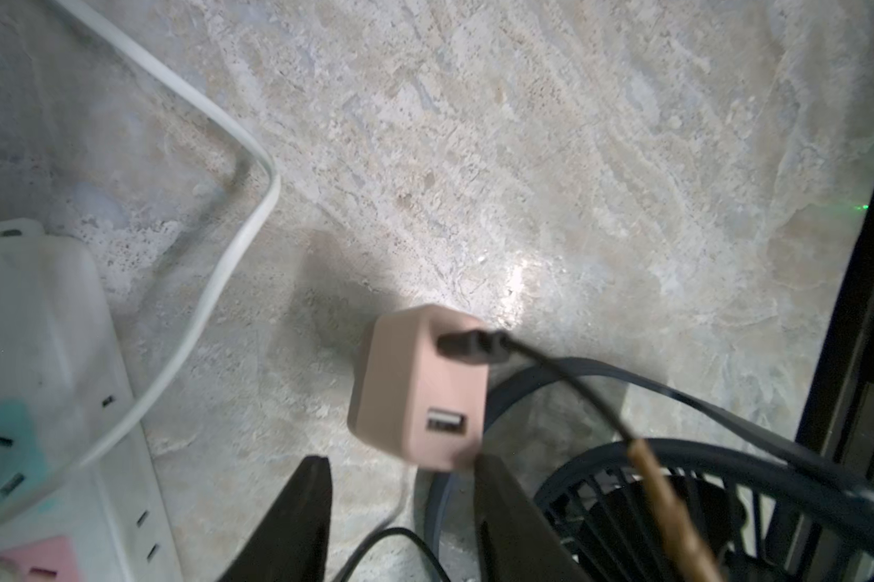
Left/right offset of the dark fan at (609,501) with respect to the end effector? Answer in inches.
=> 2.9 inches right.
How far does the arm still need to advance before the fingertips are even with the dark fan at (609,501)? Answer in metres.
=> 0.016 metres.
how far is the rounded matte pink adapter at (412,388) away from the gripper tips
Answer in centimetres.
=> 2.1 centimetres.
